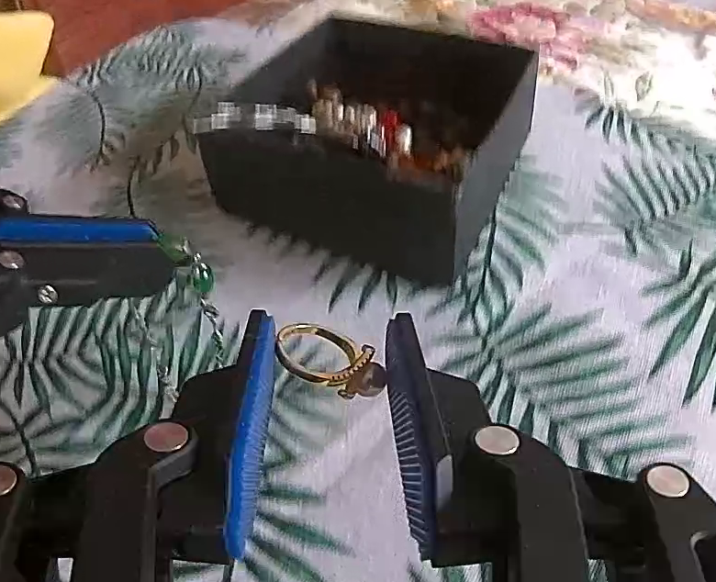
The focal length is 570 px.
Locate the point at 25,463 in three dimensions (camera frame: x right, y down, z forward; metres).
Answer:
(-0.131, 0.075, 0.193)

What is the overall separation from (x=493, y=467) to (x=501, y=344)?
143mm

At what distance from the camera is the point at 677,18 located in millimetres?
1009

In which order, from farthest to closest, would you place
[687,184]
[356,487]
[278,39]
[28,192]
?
[278,39] > [28,192] > [687,184] > [356,487]

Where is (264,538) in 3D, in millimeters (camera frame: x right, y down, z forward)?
(-30, 84, 175)

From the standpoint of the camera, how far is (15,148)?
0.345 metres

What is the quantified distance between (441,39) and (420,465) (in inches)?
10.12

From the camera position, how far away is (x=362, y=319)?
23.2 cm

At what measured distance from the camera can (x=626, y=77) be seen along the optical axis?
2.851 ft

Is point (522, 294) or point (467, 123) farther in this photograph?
point (467, 123)

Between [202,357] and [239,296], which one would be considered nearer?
[202,357]

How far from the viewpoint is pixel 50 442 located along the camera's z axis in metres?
0.199

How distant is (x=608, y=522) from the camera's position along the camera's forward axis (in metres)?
0.072

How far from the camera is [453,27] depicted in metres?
1.012

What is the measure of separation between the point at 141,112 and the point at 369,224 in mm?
224

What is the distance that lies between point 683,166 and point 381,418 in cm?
22.0

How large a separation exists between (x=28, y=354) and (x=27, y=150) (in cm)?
19.0

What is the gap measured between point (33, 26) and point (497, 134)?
2.024 feet

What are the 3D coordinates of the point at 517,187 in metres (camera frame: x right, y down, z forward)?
(0.081, -0.051, 0.276)

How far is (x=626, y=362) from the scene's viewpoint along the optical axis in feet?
0.674

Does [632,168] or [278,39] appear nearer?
[632,168]

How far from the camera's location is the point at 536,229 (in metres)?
0.256

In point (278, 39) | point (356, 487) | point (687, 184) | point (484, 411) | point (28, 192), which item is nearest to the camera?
point (484, 411)
